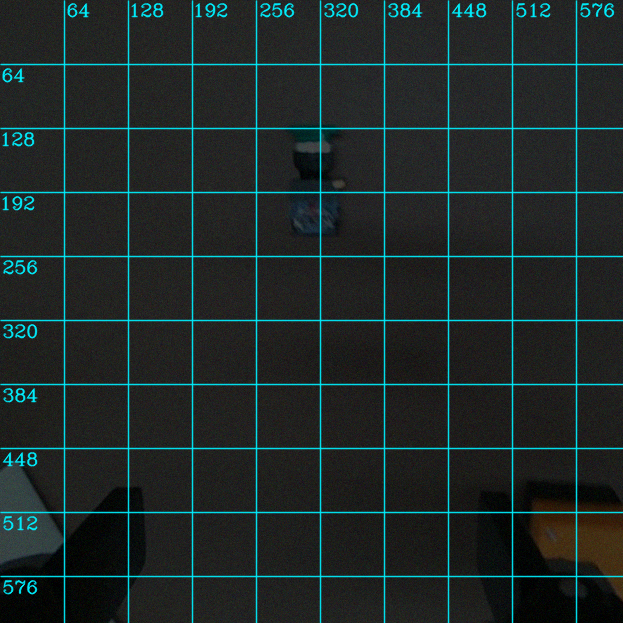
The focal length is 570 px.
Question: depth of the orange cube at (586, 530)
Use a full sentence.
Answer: In camera coordinates, the orange cube at (586, 530) has a depth of 0.41 m.

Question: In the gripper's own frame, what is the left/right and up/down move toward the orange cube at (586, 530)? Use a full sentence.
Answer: The lateral and vertical move bringing the gripper in line with the orange cube at (586, 530) is 0.18 m to the right and 0.14 m down.

